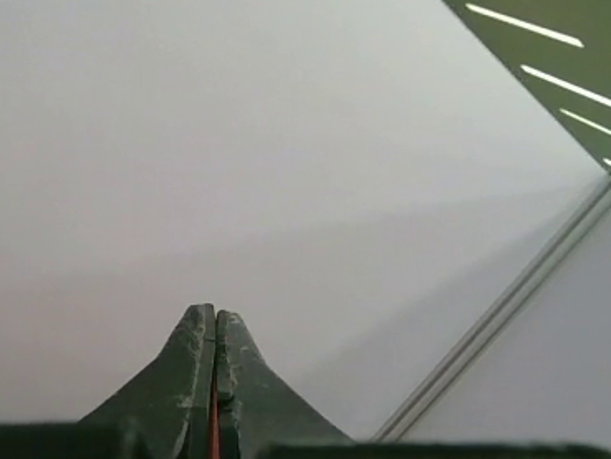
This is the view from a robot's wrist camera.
depth at pixel column 586, row 423 ... 0.97 metres
farther from lens, pixel column 482, row 376 or pixel column 65, row 19 ... pixel column 482, row 376
pixel column 33, row 55 depth estimate ... 0.58 metres
estimated depth of pixel column 111, row 78 ... 0.63 metres
sensor-to-pixel column 298, row 383 distance ... 0.98 metres
